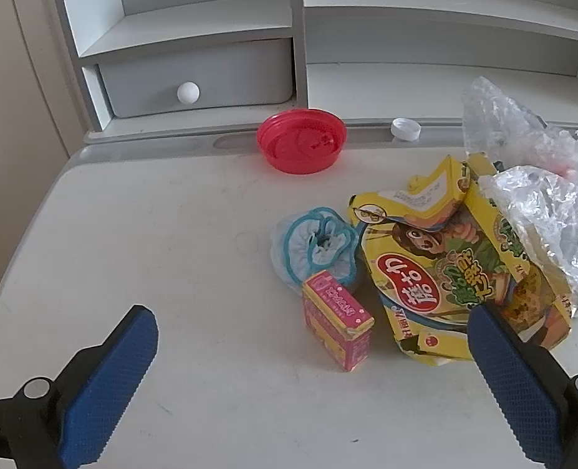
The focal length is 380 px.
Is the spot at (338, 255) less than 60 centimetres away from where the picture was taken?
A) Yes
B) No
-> A
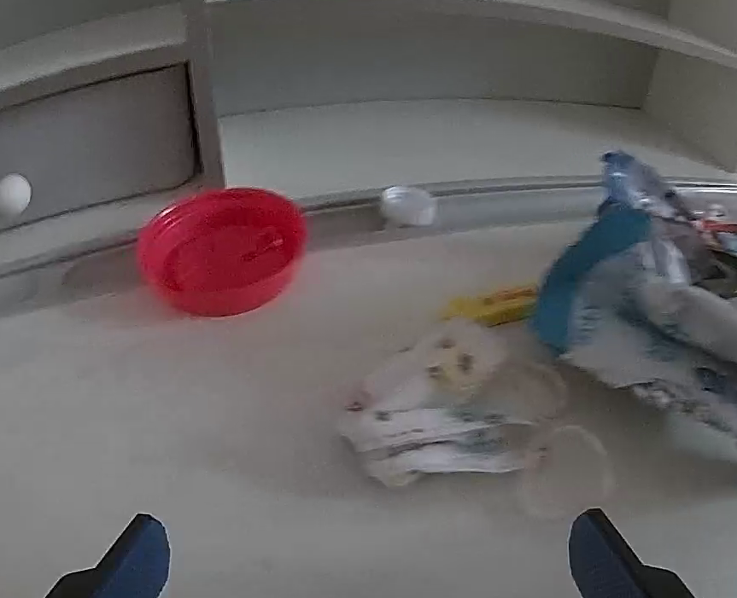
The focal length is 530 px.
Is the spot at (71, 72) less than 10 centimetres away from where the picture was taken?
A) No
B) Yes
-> A
